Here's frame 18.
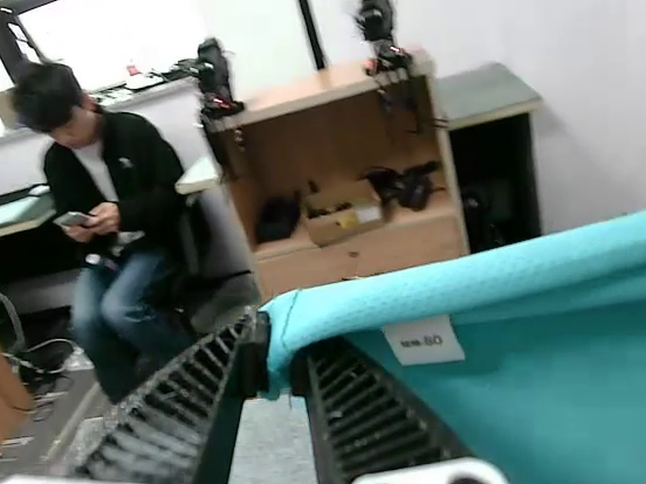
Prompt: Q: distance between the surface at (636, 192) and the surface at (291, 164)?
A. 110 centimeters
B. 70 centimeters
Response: A

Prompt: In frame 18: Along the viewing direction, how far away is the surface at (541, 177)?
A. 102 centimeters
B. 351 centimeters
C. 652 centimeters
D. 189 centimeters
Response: D

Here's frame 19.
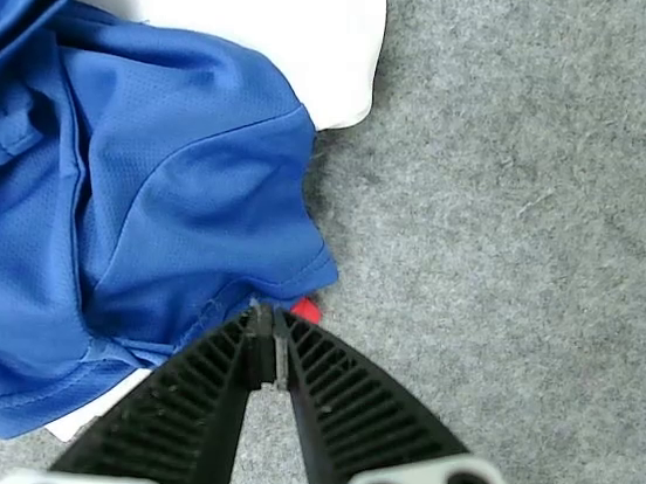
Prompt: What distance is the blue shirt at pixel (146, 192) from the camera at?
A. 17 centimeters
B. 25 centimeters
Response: A

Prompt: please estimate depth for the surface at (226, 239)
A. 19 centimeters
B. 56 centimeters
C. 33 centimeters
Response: A

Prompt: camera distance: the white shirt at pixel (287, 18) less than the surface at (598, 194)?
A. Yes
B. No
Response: A

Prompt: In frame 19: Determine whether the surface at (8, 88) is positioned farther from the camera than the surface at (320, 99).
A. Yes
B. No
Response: B

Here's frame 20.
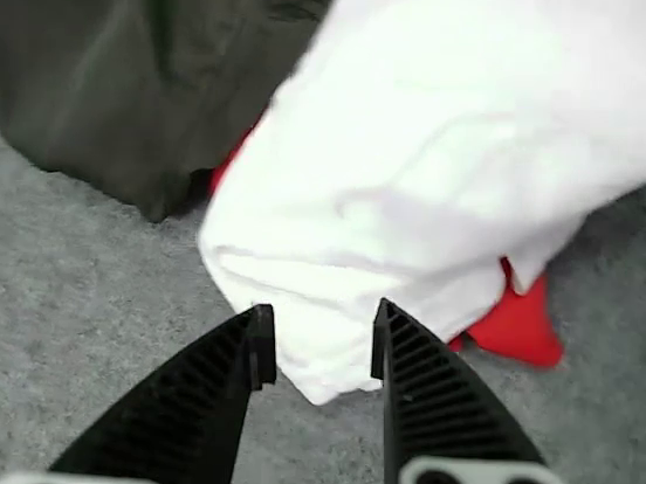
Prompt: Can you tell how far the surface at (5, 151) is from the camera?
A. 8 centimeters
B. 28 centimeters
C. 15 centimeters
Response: B

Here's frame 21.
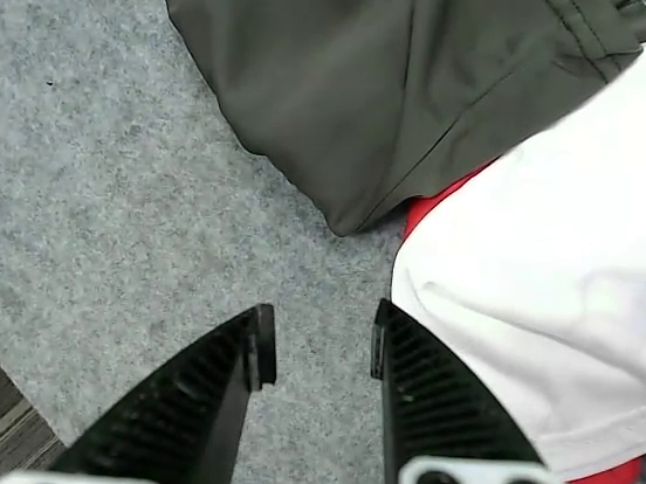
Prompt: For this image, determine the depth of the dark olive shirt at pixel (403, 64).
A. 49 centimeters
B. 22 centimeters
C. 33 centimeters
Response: B

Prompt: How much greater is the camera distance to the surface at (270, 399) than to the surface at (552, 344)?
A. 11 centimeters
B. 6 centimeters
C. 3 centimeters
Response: B

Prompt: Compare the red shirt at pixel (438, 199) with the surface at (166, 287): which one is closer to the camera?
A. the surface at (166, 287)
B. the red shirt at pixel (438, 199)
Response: B

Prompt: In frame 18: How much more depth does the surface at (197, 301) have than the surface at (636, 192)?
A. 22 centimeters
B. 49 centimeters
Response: B

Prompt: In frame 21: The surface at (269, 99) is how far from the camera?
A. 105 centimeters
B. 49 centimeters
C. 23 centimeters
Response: C

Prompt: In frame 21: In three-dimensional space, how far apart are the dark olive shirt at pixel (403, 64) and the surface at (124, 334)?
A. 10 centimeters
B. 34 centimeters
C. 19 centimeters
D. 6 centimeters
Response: C

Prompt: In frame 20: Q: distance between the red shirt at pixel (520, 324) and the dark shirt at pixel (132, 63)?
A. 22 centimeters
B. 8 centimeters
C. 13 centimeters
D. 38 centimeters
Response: A

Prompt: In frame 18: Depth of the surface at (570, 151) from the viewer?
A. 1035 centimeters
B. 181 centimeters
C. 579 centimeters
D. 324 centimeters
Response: B

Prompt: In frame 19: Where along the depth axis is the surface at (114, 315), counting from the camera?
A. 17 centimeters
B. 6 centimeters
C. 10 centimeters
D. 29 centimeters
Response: A

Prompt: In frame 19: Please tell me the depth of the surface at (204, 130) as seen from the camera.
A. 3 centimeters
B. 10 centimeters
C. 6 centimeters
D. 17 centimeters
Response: D

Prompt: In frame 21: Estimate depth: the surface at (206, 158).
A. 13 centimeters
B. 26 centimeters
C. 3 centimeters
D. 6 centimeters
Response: B

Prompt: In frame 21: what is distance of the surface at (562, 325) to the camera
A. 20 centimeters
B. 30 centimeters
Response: A

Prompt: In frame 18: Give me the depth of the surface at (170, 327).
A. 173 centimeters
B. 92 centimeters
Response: A

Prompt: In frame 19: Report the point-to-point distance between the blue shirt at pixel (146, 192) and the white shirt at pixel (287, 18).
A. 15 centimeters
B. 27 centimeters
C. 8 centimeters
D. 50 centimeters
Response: C

